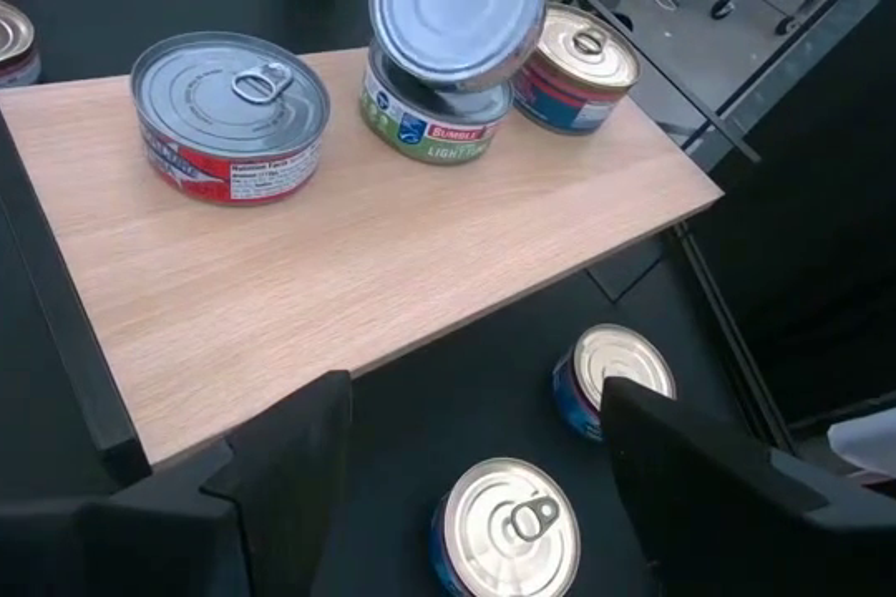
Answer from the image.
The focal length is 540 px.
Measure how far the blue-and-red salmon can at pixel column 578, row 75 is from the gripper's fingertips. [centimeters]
About 28.4 cm
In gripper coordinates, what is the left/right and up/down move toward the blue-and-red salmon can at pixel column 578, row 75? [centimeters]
8.0 cm to the right; 7.1 cm up
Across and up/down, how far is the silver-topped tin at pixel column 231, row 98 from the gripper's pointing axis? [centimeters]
10.3 cm to the left; 5.7 cm up
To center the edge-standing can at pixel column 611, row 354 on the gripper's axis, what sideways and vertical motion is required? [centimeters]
12.7 cm to the right; 12.5 cm down
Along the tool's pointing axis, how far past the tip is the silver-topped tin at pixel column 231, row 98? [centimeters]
About 16.9 cm
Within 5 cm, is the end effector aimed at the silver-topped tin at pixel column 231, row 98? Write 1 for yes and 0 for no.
0
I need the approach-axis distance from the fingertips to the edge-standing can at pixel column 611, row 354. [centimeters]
About 27.3 cm
